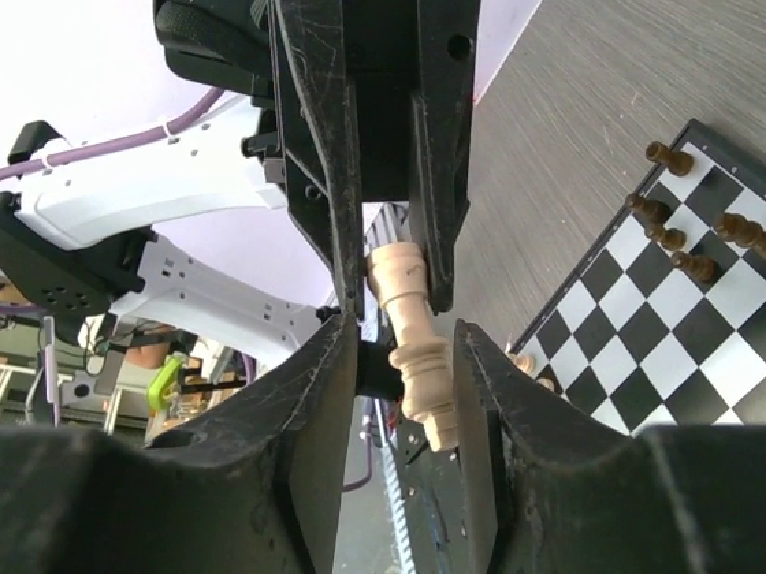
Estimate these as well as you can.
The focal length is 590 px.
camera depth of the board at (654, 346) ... 38.8 centimetres
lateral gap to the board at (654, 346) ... 16.1 centimetres to the right
